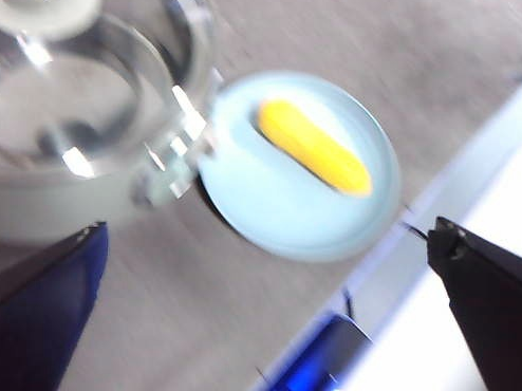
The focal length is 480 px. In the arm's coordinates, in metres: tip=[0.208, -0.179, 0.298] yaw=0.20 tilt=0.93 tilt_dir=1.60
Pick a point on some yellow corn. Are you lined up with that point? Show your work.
Yellow corn: at (282, 122)
Going straight down, the gripper lands at: (187, 363)
Offset right in the picture ≈ 0.069 m
Offset up in the picture ≈ 0.208 m
Picture right, in the arm's axes = (cos(yaw), sin(yaw)) = (cos(0.20), sin(0.20)) = (0.980, 0.199)
Picture up, in the arm's axes = (-sin(yaw), cos(yaw)) = (-0.199, 0.980)
Move = offset right × picture right + offset up × picture up = 0.069 × (0.980, 0.199) + 0.208 × (-0.199, 0.980) = (0.026, 0.218) m
Target = tip + move = (0.208, -0.179) + (0.026, 0.218) = (0.234, 0.039) m
Distance to move = √(0.026² + 0.218²) = 0.220 m
Lined up (within 0.02 m)? 0.220 ≥ 0.02, so no
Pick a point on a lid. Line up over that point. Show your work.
Lid: at (69, 32)
Going straight down, the gripper lands at: (187, 363)
Offset right in the picture ≈ -0.101 m
Offset up in the picture ≈ 0.166 m
Picture right, in the arm's axes = (cos(yaw), sin(yaw)) = (cos(0.20), sin(0.20)) = (0.980, 0.199)
Picture up, in the arm's axes = (-sin(yaw), cos(yaw)) = (-0.199, 0.980)
Move = offset right × picture right + offset up × picture up = -0.101 × (0.980, 0.199) + 0.166 × (-0.199, 0.980) = (-0.132, 0.143) m
Target = tip + move = (0.208, -0.179) + (-0.132, 0.143) = (0.076, -0.036) m
Distance to move = √((-0.132)² + 0.143²) = 0.195 m
Lined up before moving (within 0.02 m)? 0.195 ≥ 0.02, so no
